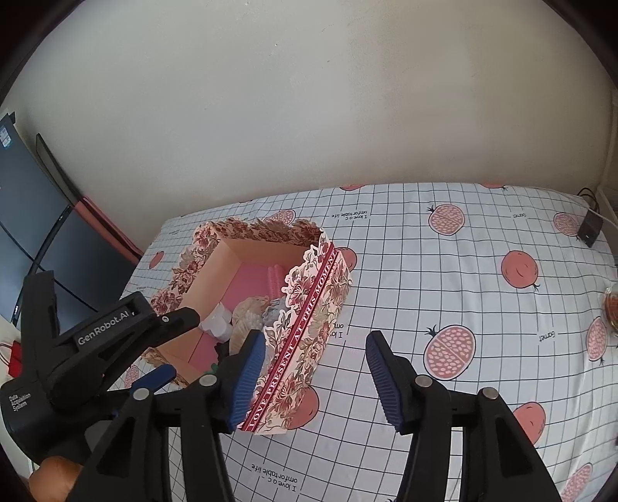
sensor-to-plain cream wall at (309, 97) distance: 0.371 meters
